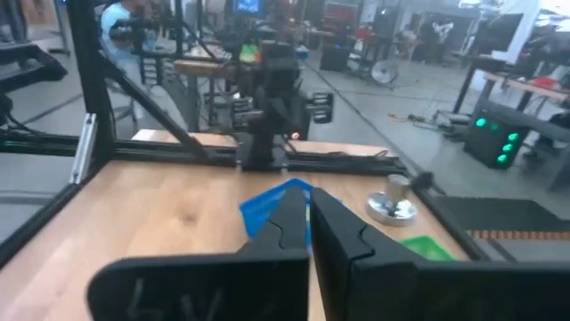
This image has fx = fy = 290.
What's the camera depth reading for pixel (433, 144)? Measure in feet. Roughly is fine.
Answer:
12
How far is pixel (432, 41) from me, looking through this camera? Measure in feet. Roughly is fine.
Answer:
14
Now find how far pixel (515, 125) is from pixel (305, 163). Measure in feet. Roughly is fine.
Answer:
11
